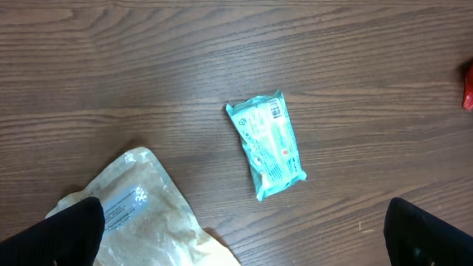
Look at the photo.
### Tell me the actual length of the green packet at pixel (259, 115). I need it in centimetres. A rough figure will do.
12 centimetres

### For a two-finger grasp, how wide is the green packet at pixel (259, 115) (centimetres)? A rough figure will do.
7 centimetres

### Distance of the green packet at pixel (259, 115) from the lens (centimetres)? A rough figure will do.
35 centimetres

